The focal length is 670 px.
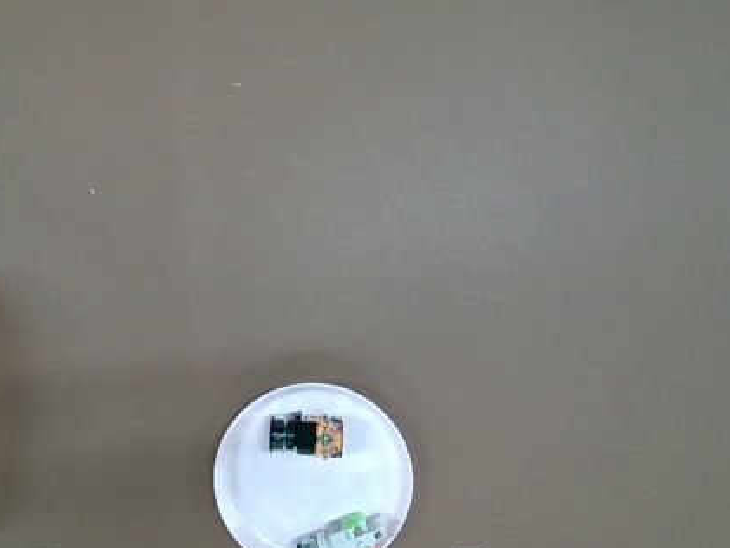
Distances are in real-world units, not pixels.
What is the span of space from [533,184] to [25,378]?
51.1 cm

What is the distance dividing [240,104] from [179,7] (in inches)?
4.13

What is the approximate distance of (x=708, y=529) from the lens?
2.102 ft

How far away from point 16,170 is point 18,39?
0.12 m

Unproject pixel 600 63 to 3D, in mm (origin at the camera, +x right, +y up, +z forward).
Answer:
(209, 188, 636)

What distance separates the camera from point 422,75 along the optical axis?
62.8cm

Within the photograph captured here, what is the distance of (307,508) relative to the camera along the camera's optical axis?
2.031 ft

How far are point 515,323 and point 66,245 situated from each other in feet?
1.40

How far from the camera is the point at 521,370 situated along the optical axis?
63.3cm

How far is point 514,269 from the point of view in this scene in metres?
0.63

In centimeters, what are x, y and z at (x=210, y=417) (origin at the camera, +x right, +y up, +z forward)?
(-14.7, -13.6, 61.9)

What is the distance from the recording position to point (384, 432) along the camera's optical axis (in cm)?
62.0

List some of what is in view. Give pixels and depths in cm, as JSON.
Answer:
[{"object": "orange switch", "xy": [309, 437], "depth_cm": 59.2}]

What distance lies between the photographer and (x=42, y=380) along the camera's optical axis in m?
0.61

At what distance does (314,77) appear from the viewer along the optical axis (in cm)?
62.4
